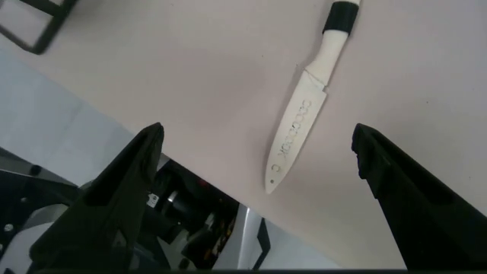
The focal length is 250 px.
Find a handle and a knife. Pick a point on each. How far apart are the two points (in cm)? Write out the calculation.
Handle: at (344, 11), depth ≈ 20.3 cm
Knife: at (308, 96), depth ≈ 21.7 cm
Difference across the image ≈ 7.3 cm
Depth difference = 21.7 − 20.3 = 1.4 cm
Total distance = √(difference across the image² + depth difference²) = √(7.3² + 1.4²) = 7.4 cm
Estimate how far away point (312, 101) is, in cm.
21.7
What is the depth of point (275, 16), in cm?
21.9
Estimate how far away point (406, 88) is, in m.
0.209
